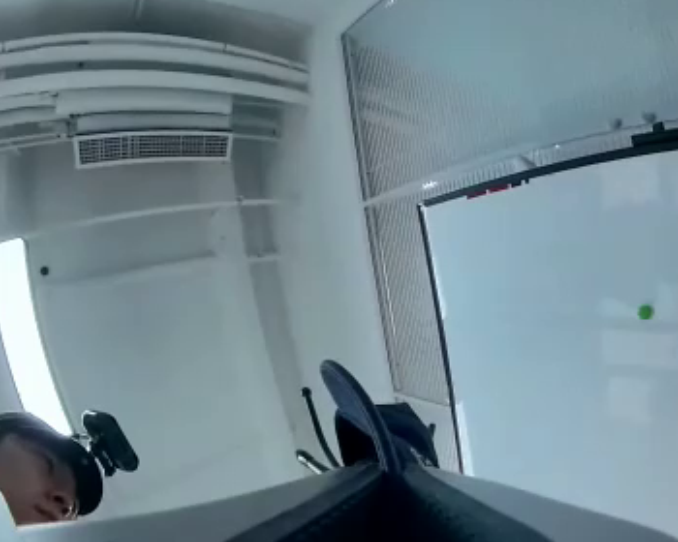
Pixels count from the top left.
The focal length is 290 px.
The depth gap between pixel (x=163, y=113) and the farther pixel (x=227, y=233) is 0.7 m.
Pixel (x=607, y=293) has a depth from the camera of 0.4 m.
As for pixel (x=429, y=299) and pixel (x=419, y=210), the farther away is pixel (x=429, y=299).
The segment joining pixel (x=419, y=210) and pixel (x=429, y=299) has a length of 0.6 m.
